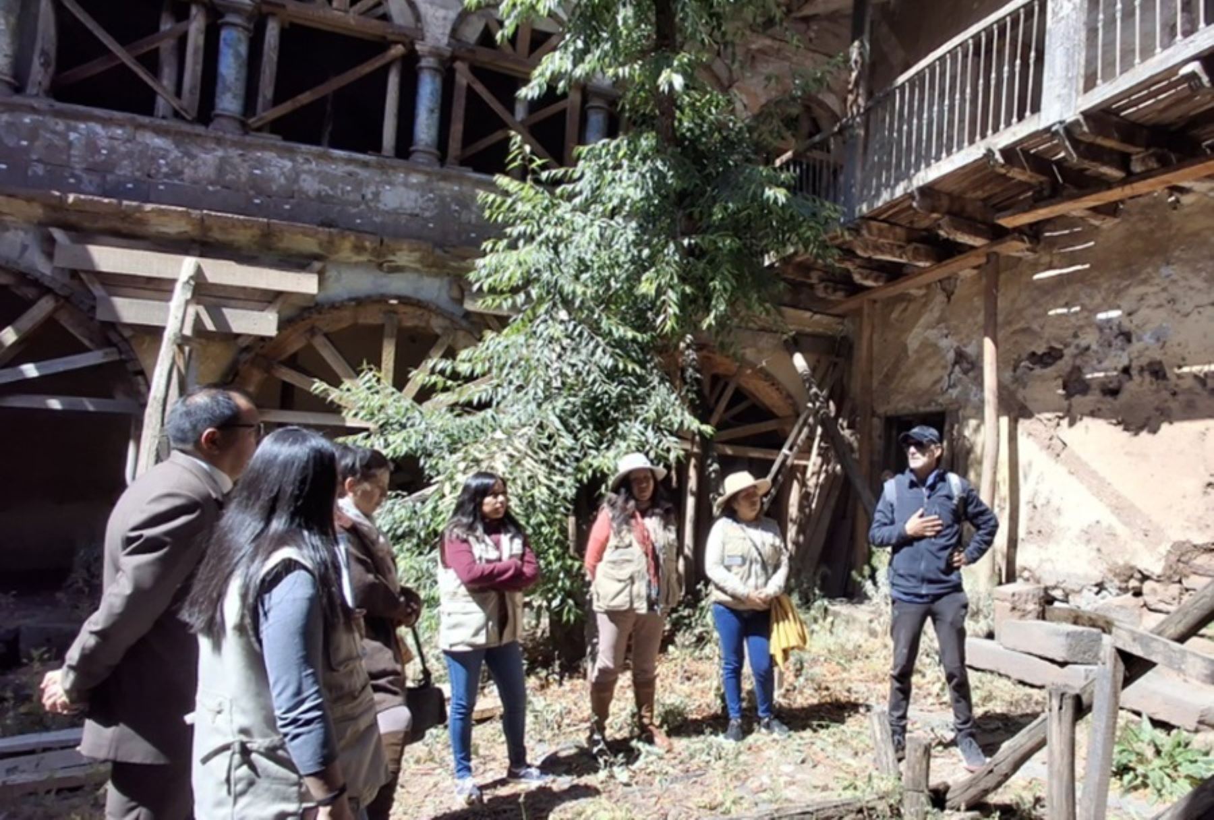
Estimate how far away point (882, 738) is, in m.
4.215
